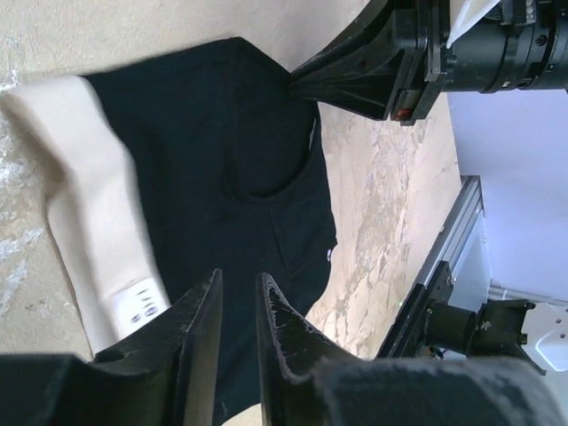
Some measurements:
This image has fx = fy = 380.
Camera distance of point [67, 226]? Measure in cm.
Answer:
20
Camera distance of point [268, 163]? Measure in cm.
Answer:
31
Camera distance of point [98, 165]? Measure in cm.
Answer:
20
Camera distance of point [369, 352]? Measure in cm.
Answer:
48
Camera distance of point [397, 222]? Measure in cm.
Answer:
50
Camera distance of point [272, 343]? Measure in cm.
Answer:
8
